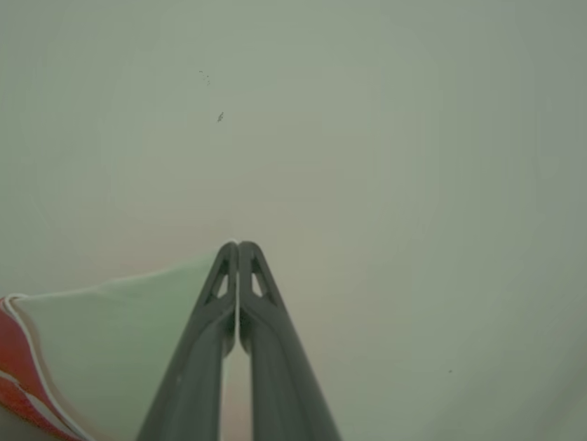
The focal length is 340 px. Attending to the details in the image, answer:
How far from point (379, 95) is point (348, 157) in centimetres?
7.8

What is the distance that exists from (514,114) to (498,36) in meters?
0.098

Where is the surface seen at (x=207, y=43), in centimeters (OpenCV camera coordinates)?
(-7.9, -16.3, 31.4)

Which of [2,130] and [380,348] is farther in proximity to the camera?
[380,348]

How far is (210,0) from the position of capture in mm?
307

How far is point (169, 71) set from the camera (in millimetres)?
302

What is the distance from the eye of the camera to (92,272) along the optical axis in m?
0.302

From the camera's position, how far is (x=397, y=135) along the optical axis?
0.436 m

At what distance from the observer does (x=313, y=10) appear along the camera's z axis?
0.357 metres

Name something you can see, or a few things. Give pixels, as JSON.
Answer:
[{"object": "jersey", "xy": [92, 336]}]

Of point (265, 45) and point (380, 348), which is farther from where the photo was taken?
point (380, 348)

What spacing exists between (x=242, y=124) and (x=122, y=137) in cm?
11.7

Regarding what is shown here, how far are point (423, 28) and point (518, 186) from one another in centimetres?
25.7

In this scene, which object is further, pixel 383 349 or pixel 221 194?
pixel 383 349

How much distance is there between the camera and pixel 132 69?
28.6 cm

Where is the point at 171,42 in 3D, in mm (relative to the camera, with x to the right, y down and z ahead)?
(-108, -159, 298)

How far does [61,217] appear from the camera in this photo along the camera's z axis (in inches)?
11.00

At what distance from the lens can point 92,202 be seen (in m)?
0.290
